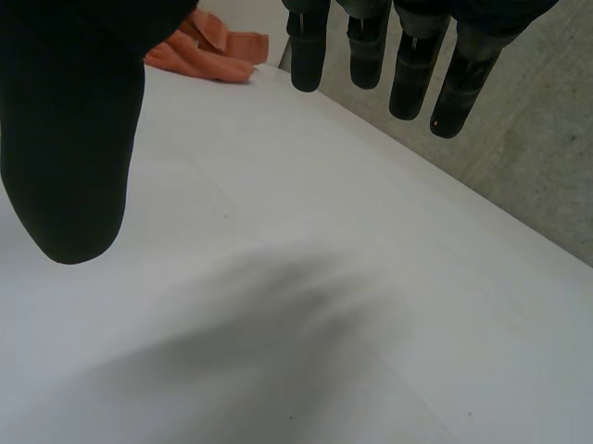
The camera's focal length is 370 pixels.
[request] I want to know how far the spot at (434,200) is from the orange cloth located at (218,42).
[A] 140 millimeters
[B] 899 millimeters
[C] 484 millimeters
[D] 260 millimeters
[reply] C
[request] How far does the spot at (437,73) lie from the point of view of this shot?
[A] 1111 millimeters
[B] 283 millimeters
[C] 704 millimeters
[D] 446 millimeters
[reply] C
[request] Quick one: depth of the orange cloth located at (218,42)?
[A] 678 millimeters
[B] 201 millimeters
[C] 369 millimeters
[reply] A
[request] Relative to the camera, is the spot at (416,268) farther off than the spot at (279,328)?
[A] No
[B] Yes
[reply] B
[request] Which is nearer in depth, the spot at (434,200) or the spot at (541,186)?
[A] the spot at (434,200)
[B] the spot at (541,186)
[reply] A
[request] Give me the range from the camera to the spot at (202,104).
[A] 253 millimeters
[B] 470 millimeters
[C] 136 millimeters
[reply] B
[request] Report the point-to-point distance between the spot at (202,104) and the spot at (437,73).
[A] 254 millimeters
[B] 481 millimeters
[reply] B
